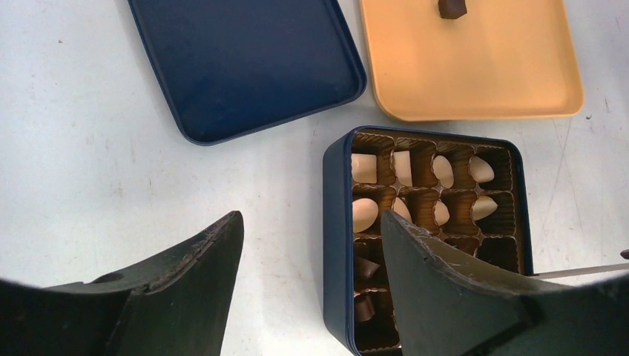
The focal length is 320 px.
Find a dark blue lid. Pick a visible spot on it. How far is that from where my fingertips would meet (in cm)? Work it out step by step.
Where the fingertips would meet: pixel (311, 216), depth ≈ 14.9 cm
Dark blue lid: pixel (256, 63), depth ≈ 29.8 cm
Forward = object depth - fingertip depth = 29.8 - 14.9 = 14.9 cm
Right of the fingertips ≈ -5.4 cm
Down from the fingertips ≈ -12.6 cm
Straight-line distance = √(forward² + right² + down²) = √(14.9² + (-5.4)² + (-12.6)²) = 20.2 cm
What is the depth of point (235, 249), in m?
0.13
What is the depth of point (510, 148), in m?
0.31
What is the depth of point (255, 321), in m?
0.27
